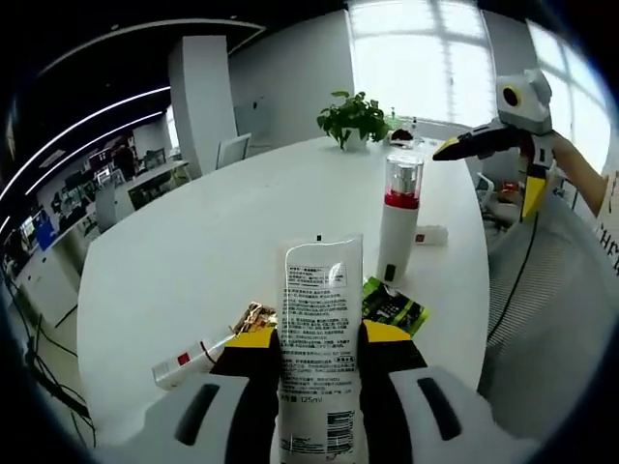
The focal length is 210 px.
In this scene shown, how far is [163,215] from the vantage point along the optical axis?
56.8 centimetres

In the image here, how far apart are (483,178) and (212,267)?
1732 mm

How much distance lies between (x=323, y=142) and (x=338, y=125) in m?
0.424

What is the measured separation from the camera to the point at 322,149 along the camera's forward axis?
1.115 meters

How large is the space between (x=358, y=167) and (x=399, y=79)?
1960 mm

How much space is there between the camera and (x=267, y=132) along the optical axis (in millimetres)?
3031

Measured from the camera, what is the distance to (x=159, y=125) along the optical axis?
3518 mm

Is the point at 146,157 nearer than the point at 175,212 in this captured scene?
No

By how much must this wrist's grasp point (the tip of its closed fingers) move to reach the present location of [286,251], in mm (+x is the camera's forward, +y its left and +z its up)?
(2, 15, 37)

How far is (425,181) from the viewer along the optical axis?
584 mm

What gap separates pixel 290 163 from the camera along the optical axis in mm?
885

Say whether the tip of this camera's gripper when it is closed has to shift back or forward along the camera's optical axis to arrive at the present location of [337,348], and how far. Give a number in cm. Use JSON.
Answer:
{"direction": "back", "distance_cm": 3.1}

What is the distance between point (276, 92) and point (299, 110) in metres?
0.540

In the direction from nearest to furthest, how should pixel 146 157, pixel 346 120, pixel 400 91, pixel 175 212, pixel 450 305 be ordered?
pixel 450 305 → pixel 175 212 → pixel 346 120 → pixel 400 91 → pixel 146 157

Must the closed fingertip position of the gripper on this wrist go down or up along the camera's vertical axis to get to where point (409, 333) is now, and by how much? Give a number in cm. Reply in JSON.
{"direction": "down", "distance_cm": 6.5}

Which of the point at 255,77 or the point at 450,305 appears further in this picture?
the point at 255,77

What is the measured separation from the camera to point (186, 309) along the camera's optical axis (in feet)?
0.799

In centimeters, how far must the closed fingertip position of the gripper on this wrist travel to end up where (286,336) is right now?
3.1

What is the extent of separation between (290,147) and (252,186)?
0.779 m

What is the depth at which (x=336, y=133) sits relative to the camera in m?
1.001

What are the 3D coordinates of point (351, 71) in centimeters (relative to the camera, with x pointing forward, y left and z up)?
(192.6, -46.0, 197.4)

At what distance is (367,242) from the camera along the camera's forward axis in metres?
0.346

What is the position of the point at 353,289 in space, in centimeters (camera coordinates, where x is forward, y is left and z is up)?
(11.1, -2.2, -3.3)

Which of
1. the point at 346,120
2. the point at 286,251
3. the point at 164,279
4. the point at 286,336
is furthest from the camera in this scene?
the point at 346,120

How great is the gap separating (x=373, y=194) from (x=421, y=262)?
0.881 ft

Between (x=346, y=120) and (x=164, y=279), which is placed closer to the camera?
(x=164, y=279)

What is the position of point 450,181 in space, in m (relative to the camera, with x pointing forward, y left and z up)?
(0.578, -0.469, 0.171)
